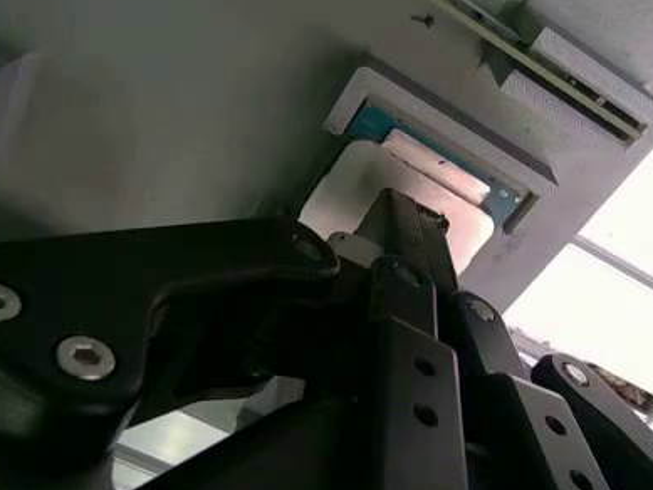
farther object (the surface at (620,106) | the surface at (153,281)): The surface at (620,106)
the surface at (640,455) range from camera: 101 millimeters
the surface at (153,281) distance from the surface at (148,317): 8 millimeters
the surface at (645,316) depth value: 197 millimeters
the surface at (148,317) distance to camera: 84 millimeters
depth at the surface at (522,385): 102 millimeters
